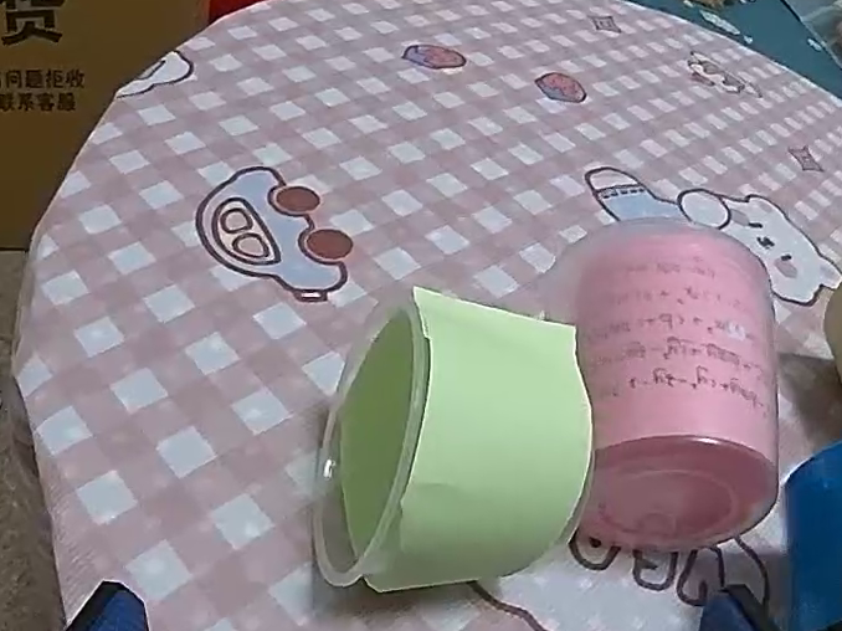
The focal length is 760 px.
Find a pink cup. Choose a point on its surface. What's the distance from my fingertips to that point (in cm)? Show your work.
Where the fingertips would meet: pixel (422, 581), depth ≈ 13.1 cm
Pink cup: pixel (667, 304), depth ≈ 18.3 cm
Forward = object depth − fingertip depth = 18.3 − 13.1 = 5.2 cm
Right of the fingertips ≈ 6.1 cm
Down from the fingertips ≈ -5.4 cm
Total distance = √(forward² + right² + down²) = √(5.2² + 6.1² + (-5.4)²) = 9.7 cm
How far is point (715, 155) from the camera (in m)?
0.357
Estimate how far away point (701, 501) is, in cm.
17.5
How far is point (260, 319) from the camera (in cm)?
22.3
